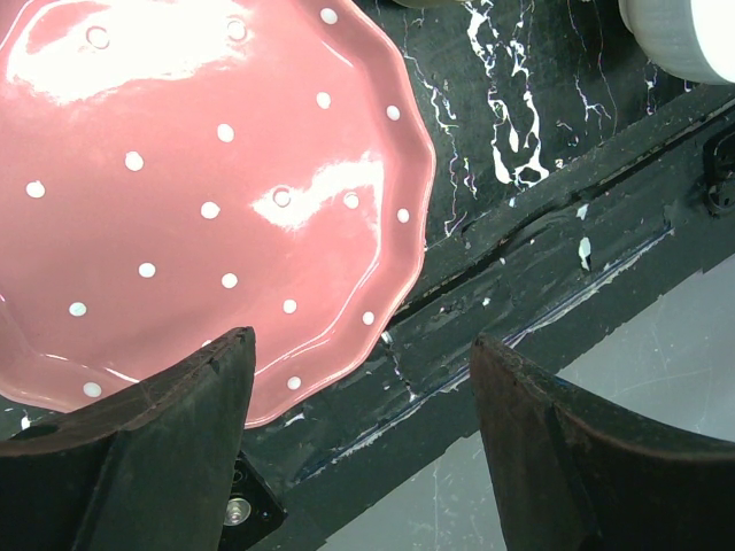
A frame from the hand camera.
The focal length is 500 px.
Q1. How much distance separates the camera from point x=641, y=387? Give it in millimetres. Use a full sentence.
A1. Point x=641, y=387 lies at roughly 447 mm from the camera.

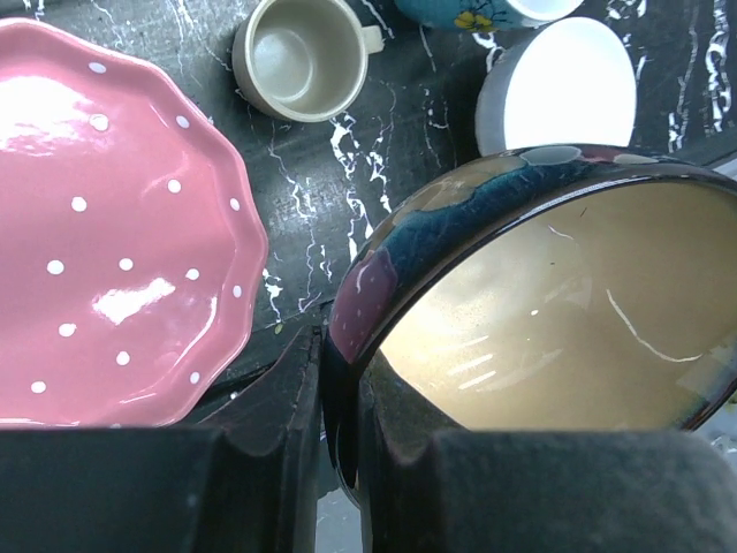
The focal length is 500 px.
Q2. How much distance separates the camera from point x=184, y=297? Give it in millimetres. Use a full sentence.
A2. Point x=184, y=297 lies at roughly 258 mm from the camera.

